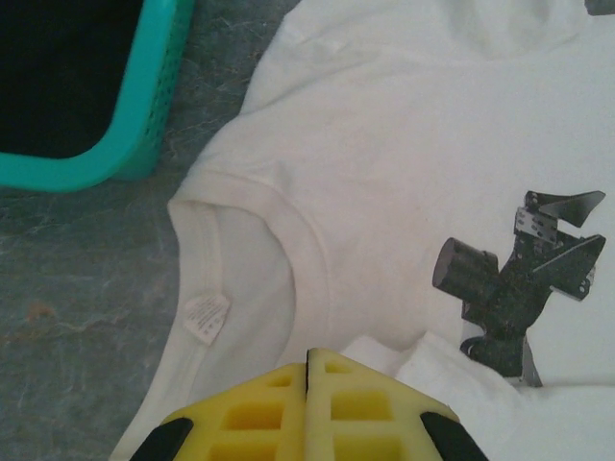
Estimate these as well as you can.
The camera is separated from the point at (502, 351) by 25 centimeters.
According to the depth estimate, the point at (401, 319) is 25 centimeters from the camera.
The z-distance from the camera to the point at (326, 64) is 29 centimeters.
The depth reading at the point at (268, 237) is 26 centimeters.
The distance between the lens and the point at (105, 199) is 26 centimeters.
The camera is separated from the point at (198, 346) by 25 centimeters.
